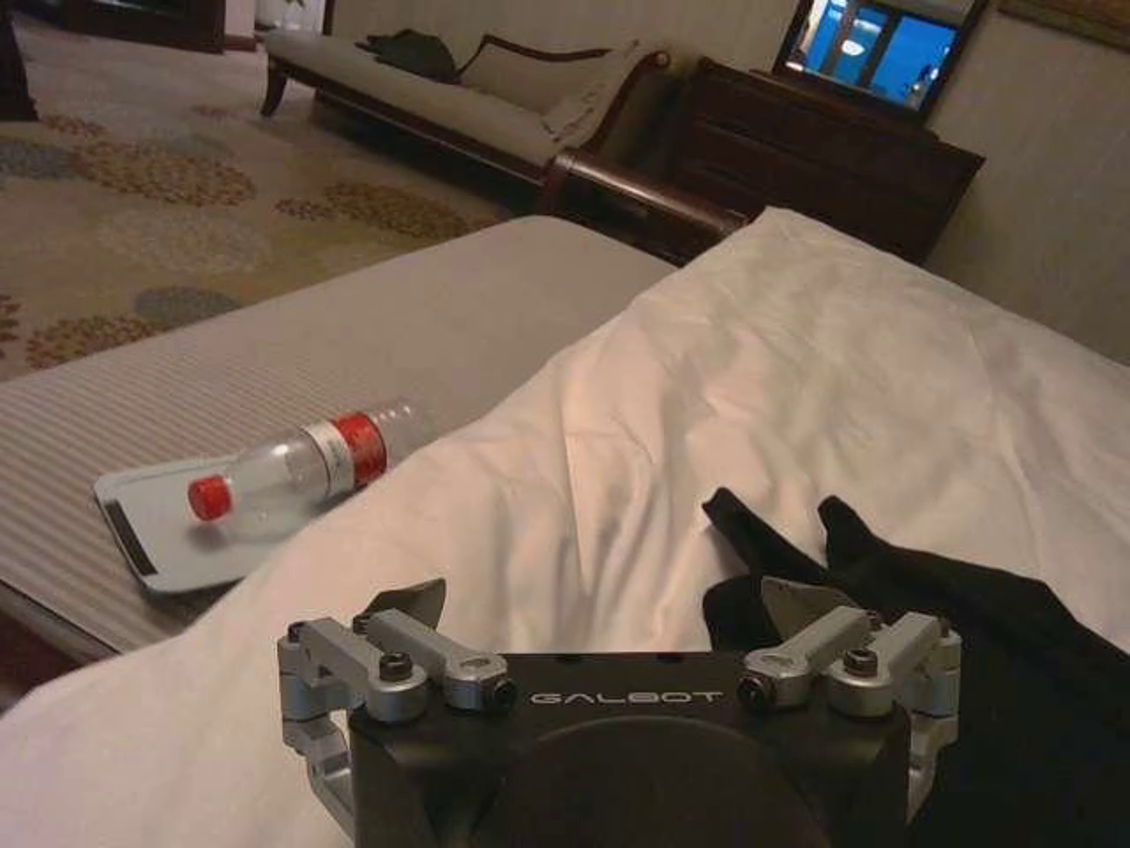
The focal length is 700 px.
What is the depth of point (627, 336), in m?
0.673
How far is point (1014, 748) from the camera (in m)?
0.322
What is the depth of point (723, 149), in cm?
273.7
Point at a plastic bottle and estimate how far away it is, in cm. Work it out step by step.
Location: (276, 484)
Edges: (219, 520), (414, 403)
Size in the image = √((414 - 219)² + (520 - 403)²) = 227 px
Actual size ≈ 19.4 cm
Depth = focal length · actual size / size in the image = 700 · 19.4 / 227 = 59.8 cm
